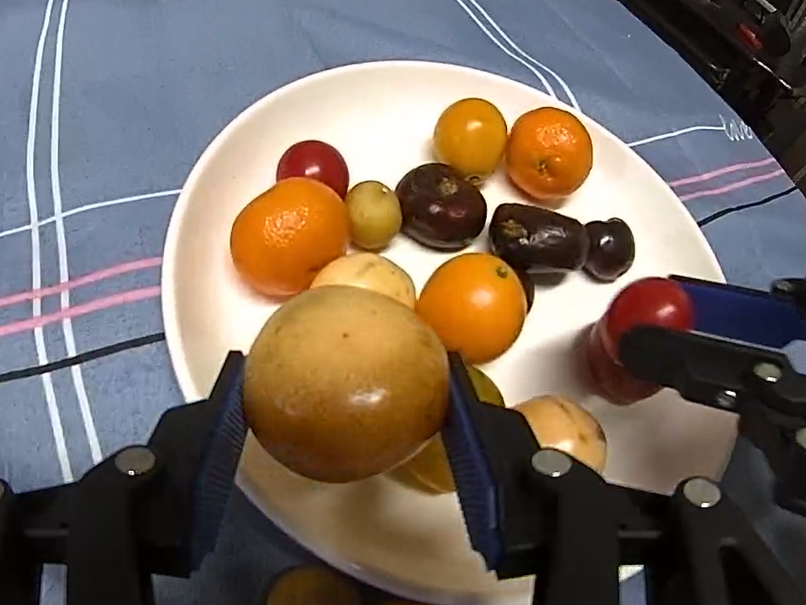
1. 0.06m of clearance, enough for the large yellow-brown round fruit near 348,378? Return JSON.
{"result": true}
